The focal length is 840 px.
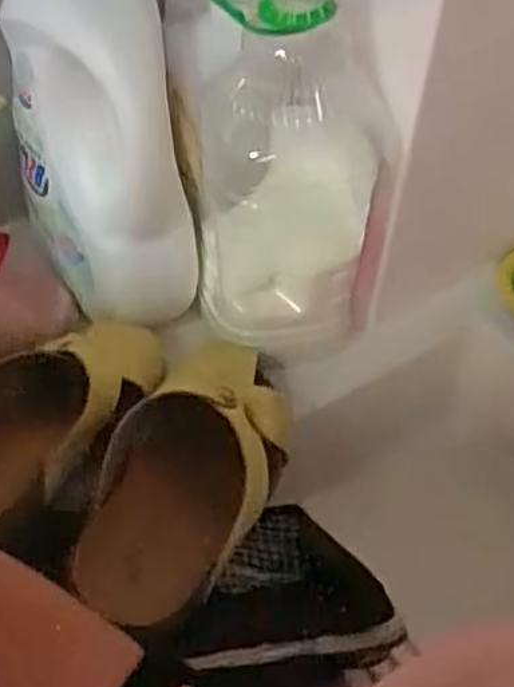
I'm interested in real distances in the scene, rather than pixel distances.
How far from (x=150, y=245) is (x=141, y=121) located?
87 mm

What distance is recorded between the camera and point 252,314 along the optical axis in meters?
0.615

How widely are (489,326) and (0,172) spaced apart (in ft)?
1.386

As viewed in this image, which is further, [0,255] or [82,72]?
[0,255]

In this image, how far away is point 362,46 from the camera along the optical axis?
538 millimetres

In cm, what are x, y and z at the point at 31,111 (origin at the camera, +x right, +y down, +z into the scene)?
(-16.8, -17.2, 60.7)

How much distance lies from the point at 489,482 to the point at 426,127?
0.370 metres

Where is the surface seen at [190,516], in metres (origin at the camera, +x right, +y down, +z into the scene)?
(-0.040, 0.103, 0.498)

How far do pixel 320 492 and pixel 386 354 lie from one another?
0.149 metres

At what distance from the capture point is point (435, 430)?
2.377ft

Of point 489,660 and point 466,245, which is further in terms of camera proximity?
point 466,245

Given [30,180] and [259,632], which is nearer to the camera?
[259,632]

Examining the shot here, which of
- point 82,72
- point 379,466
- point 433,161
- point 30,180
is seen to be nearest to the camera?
point 82,72

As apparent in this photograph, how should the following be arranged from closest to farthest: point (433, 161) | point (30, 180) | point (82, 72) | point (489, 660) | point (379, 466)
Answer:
1. point (489, 660)
2. point (82, 72)
3. point (30, 180)
4. point (379, 466)
5. point (433, 161)

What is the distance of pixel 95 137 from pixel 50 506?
0.884ft

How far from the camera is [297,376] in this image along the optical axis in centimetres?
65.9

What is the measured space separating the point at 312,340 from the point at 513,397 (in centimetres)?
18.4

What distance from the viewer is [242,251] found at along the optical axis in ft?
1.937

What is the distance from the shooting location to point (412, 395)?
0.727 metres

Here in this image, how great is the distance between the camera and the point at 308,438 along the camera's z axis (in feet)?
2.418

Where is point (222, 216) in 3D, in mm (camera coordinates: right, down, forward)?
(-26, -91, 599)

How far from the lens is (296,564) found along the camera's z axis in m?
0.555

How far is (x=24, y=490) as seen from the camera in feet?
1.628
